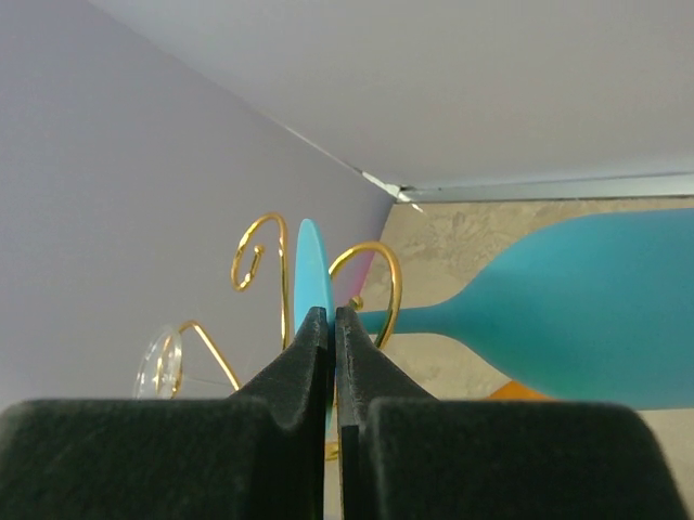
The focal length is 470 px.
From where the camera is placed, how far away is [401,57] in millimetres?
443

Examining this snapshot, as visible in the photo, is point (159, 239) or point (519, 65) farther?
point (159, 239)

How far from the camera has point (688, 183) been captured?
0.438 meters

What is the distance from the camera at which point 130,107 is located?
1.888 feet

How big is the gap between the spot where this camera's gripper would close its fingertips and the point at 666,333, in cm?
10.8

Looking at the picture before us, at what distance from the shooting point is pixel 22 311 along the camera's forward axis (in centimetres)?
52.7

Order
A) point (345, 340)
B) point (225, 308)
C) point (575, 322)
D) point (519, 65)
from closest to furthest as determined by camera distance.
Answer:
1. point (345, 340)
2. point (575, 322)
3. point (519, 65)
4. point (225, 308)

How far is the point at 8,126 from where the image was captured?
508 millimetres

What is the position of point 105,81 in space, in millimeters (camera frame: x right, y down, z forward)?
(-290, -214, 558)

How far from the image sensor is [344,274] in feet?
2.508

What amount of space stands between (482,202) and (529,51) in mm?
268

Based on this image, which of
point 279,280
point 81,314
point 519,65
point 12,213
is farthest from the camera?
point 279,280

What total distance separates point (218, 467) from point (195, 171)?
641mm

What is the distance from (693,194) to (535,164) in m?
0.160

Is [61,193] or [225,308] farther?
[225,308]

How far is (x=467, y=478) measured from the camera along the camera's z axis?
0.102 feet

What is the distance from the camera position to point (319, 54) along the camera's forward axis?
486 mm

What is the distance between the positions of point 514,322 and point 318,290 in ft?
0.229

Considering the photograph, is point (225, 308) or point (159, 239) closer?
point (159, 239)

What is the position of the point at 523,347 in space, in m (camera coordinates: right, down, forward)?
(0.061, 0.031, 0.165)

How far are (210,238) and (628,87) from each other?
50.3 cm

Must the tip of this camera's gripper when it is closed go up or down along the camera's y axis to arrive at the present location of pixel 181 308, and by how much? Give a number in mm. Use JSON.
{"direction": "down", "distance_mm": 48}

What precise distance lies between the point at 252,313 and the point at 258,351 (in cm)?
5.9

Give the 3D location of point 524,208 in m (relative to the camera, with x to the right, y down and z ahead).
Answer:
(0.212, -0.061, 0.568)

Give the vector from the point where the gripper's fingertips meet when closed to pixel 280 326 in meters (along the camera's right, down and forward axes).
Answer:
(-0.097, 0.084, 0.567)

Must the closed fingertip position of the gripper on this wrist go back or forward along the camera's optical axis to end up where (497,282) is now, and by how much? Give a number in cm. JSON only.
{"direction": "forward", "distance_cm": 2.3}

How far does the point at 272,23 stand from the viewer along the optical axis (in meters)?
0.461
